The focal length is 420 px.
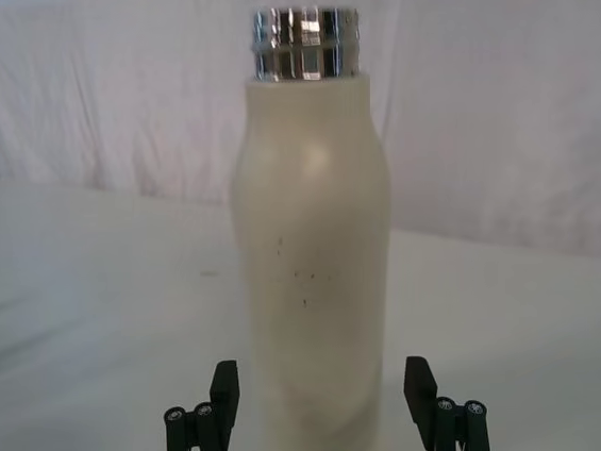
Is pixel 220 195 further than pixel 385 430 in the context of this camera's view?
Yes

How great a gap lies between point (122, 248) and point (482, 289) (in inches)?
15.73

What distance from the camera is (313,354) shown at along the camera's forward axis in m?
0.172

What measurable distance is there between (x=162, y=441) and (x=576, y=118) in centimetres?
46.9

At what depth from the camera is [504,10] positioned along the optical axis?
1.370 feet

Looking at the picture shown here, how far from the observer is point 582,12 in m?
0.393

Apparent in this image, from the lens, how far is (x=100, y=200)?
67.9cm

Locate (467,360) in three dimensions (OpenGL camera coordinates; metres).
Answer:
(0.120, -0.097, -0.296)

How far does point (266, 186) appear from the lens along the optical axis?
0.154 m

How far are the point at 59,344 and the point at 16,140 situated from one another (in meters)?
0.668

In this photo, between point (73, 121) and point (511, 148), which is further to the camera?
point (73, 121)

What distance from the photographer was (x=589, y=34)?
39.6cm

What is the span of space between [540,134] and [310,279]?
15.61 inches

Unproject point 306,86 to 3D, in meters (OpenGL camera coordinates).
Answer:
(0.002, 0.047, -0.144)

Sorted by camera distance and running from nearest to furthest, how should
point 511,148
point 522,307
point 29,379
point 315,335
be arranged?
point 315,335 < point 29,379 < point 522,307 < point 511,148

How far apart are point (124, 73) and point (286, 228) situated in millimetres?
612

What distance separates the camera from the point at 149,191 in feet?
2.372

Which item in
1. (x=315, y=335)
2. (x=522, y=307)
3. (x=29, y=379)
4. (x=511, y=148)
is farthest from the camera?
(x=511, y=148)

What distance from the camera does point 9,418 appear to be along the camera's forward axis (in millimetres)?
266

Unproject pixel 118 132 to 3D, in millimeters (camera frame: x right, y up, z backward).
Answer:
(-303, 155, -703)

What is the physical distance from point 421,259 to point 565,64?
23.8cm

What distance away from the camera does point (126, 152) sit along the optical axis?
71.3 centimetres

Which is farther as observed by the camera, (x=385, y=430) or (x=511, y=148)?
(x=511, y=148)
